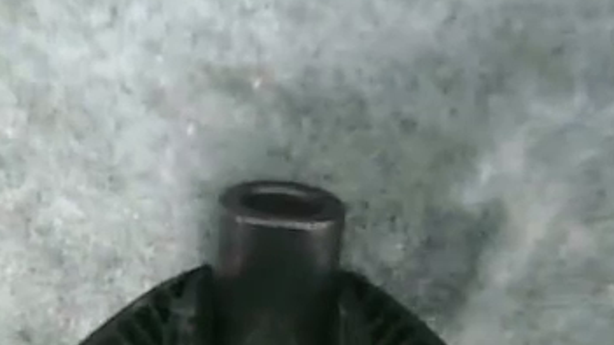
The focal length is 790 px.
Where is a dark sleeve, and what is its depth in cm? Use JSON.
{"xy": [277, 254], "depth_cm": 10.8}
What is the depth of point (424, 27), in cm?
11.5
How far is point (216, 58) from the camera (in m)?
0.115
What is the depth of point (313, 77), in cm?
11.6
